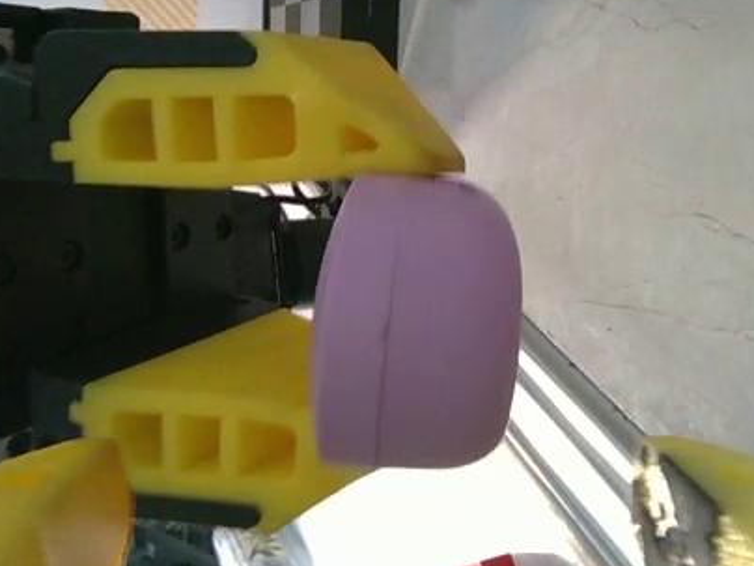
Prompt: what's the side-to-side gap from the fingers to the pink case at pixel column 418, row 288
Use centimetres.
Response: Right: 0.5 centimeters.

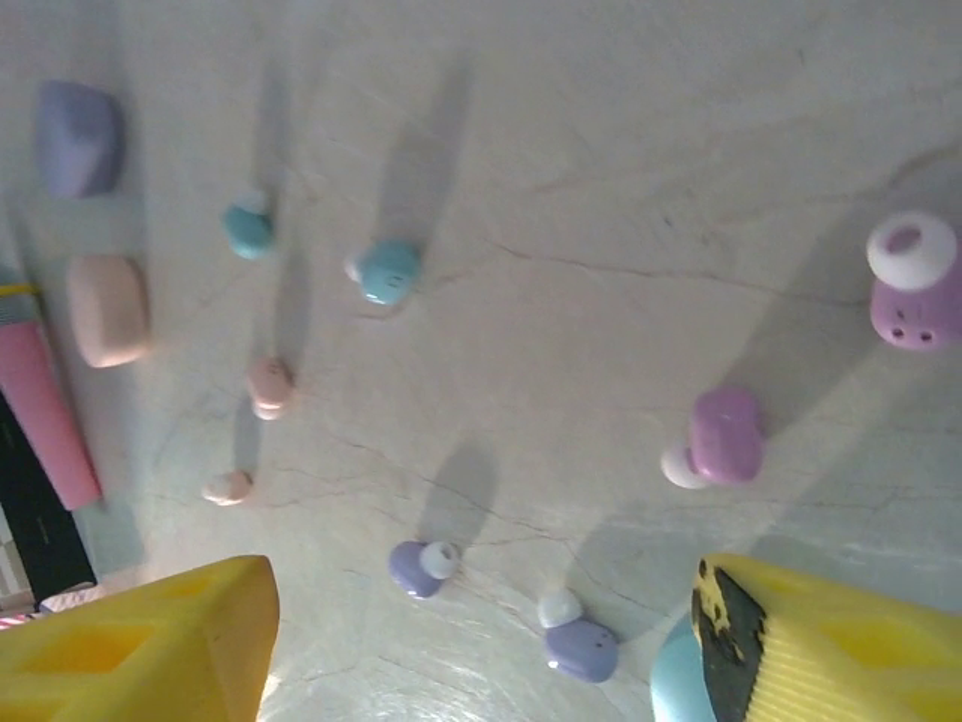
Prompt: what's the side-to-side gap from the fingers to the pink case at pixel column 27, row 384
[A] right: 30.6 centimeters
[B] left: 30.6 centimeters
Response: [B] left: 30.6 centimeters

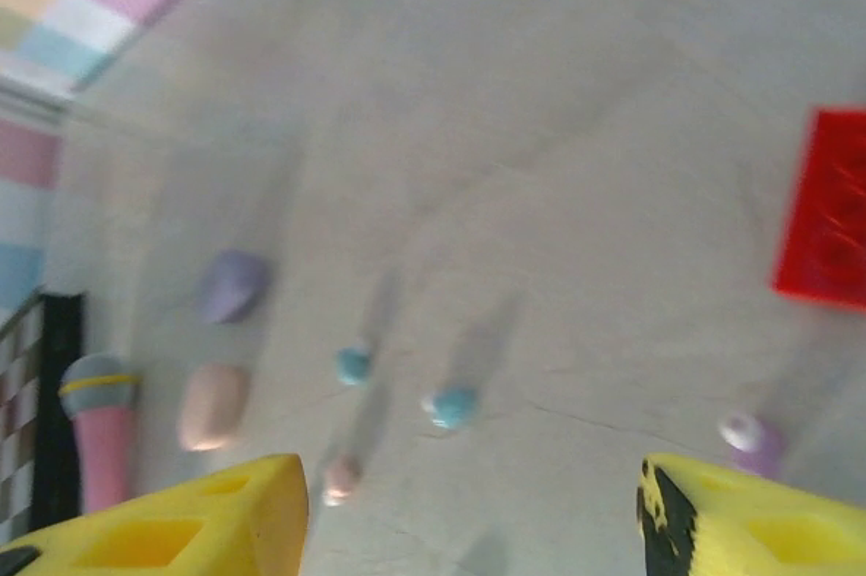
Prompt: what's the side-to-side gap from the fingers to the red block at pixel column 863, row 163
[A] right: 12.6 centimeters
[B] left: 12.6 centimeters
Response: [A] right: 12.6 centimeters

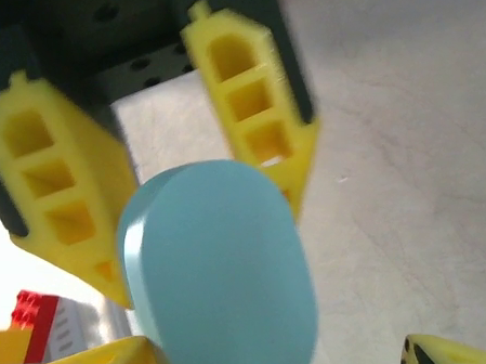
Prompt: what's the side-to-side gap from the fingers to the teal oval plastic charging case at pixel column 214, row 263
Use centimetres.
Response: Left: 1.3 centimeters.

